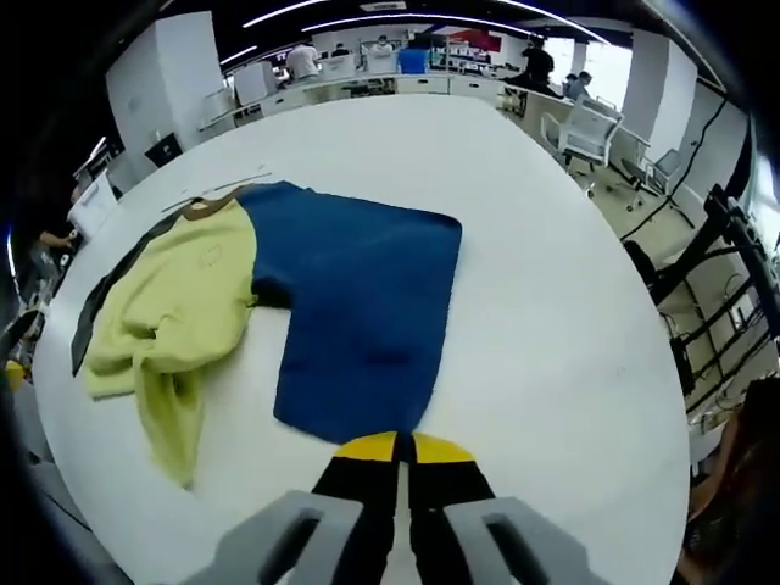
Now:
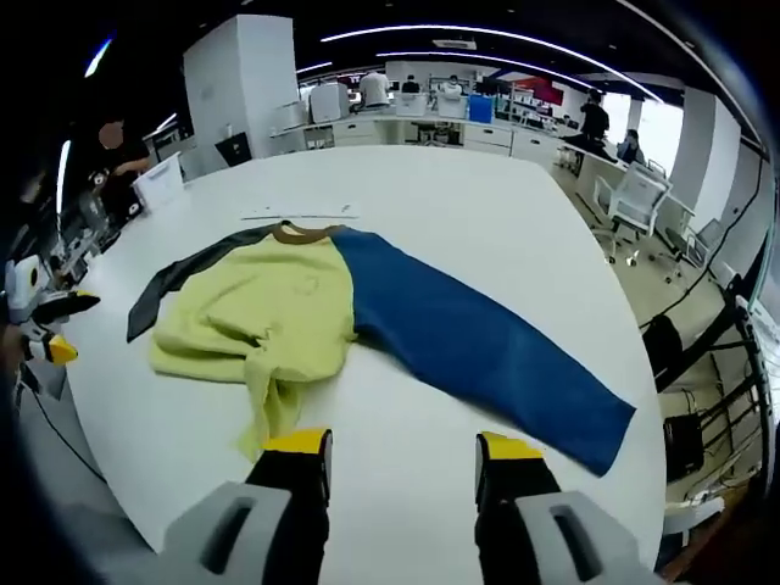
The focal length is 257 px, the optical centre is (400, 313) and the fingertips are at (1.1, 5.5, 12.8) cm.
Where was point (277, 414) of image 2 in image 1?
[176, 418]
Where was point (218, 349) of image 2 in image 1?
[128, 354]
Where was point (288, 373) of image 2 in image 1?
[167, 363]
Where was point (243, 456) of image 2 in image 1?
[162, 474]
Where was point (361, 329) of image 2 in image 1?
[259, 288]
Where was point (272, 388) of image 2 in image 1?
[168, 386]
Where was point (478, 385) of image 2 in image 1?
[413, 327]
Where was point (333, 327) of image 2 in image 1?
[230, 293]
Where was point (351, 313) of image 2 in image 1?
[250, 273]
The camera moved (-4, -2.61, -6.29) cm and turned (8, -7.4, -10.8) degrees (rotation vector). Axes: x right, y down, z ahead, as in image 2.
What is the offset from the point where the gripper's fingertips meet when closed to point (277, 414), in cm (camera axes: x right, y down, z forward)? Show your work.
In image 1: (176, 418)
Lens distortion: too large to triangulate
Depth ≈ 17.9 cm
Right of the camera ≈ -9.9 cm
Down from the camera ≈ 8.2 cm
From the fingertips = (right, down, depth) − fingertips = (-9.9, 8.2, 17.9) − (1.1, 5.5, 12.8) = (-11.0, 2.7, 5.1) cm
Between the fingers? no
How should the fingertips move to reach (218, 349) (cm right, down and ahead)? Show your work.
In image 1: (128, 354)
Lens distortion: too large to triangulate
Depth ≈ 22.7 cm
Right of the camera ≈ -19.7 cm
Down from the camera ≈ 3.9 cm
From the fingertips = (right, down, depth) − fingertips = (-19.7, 3.9, 22.7) − (1.1, 5.5, 12.8) = (-20.8, -1.6, 9.9) cm
Between the fingers? no
